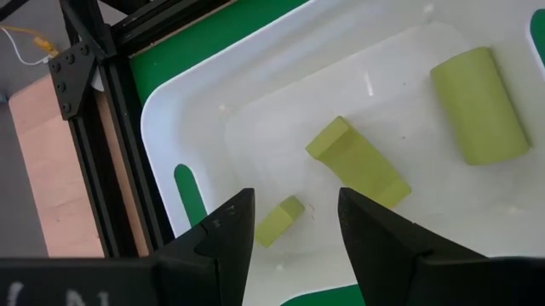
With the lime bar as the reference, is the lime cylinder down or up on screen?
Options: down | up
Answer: up
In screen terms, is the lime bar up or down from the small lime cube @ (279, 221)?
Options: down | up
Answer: up
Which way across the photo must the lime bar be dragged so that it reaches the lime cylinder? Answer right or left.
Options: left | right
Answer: right
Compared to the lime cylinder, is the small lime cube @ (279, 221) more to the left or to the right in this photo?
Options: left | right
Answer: left
